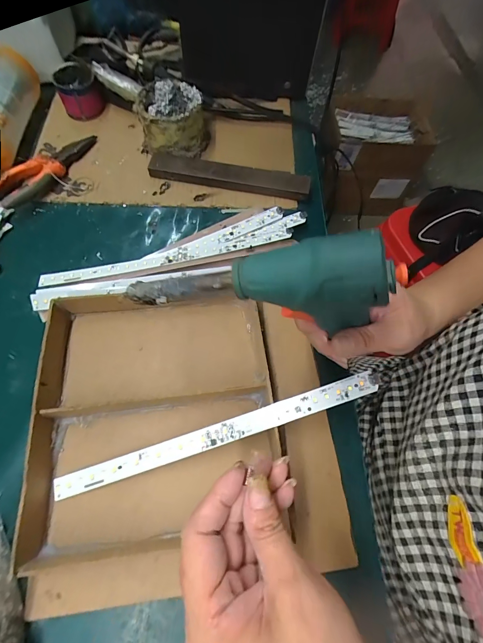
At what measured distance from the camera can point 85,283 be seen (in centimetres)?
33.9

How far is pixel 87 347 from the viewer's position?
1.058 ft

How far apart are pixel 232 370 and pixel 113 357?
0.122 m

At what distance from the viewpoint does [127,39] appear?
53.9 cm

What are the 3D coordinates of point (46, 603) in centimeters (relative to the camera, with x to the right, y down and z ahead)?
(-14.6, 21.2, 23.4)

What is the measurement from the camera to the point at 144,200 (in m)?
0.400

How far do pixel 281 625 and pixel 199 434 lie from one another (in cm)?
14.6

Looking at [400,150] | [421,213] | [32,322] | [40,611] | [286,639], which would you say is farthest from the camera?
[400,150]

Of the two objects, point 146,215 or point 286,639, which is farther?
point 146,215

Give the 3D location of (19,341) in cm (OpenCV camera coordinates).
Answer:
(-23.0, 2.1, 32.2)

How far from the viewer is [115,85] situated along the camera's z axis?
1.395 feet

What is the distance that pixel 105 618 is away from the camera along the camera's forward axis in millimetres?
234

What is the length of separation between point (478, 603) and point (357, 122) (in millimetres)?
1350

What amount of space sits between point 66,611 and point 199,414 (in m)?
0.170

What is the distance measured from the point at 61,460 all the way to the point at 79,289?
0.170 m

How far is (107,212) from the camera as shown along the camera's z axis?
393 mm

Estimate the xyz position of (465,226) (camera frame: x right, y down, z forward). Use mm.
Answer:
(501, -211, 695)

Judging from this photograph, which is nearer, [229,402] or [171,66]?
[229,402]

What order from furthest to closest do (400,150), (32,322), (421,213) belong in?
(400,150) > (421,213) > (32,322)

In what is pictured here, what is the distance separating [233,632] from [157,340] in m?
0.236

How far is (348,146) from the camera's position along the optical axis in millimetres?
1046

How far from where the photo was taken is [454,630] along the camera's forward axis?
0.188 meters
